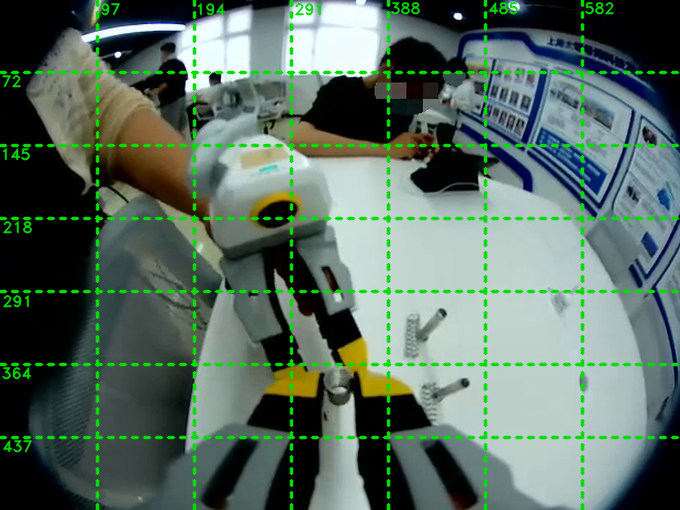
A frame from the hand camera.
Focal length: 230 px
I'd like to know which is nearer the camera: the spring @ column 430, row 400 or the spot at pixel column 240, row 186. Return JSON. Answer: {"answer": "spot at pixel column 240, row 186"}
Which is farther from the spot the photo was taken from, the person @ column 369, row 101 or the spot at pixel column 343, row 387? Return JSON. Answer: {"answer": "person @ column 369, row 101"}
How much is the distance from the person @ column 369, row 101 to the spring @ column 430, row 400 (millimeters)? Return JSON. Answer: {"answer_mm": 713}
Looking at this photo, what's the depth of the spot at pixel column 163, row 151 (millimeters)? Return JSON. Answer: {"answer_mm": 184}
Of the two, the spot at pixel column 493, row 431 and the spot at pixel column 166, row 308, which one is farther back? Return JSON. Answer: {"answer": "spot at pixel column 166, row 308"}
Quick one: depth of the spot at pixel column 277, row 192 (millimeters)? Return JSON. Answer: {"answer_mm": 106}
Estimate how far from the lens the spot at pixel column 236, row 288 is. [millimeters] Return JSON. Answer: {"answer_mm": 141}
